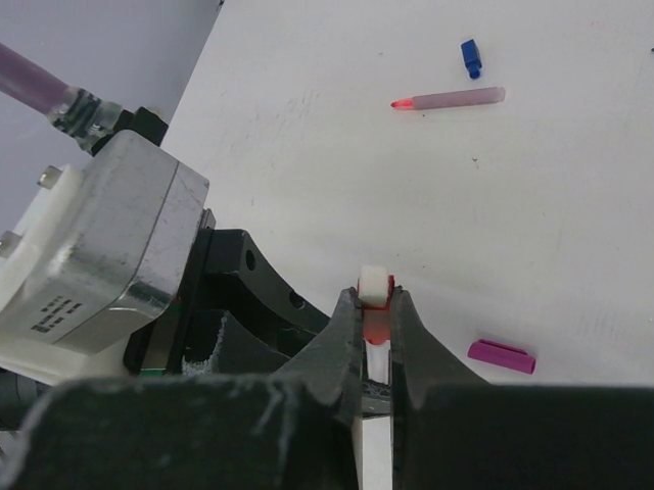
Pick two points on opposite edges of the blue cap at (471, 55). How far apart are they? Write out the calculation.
Actual size ~ 3.6 cm
Edge pixels: (467, 39), (477, 79)
Size in the image = sqrt((477 - 467)**2 + (79 - 39)**2) = 41 px
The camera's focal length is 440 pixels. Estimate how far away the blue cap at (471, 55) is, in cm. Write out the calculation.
Distance = focal length * actual size / size in the image = 440 * 3.6 / 41 = 38.6 cm
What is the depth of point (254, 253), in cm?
16.7
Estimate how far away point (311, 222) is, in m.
0.416
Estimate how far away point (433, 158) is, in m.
0.367
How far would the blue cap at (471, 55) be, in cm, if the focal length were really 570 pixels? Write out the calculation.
Distance = focal length * actual size / size in the image = 570 * 3.6 / 41 = 50.0 cm
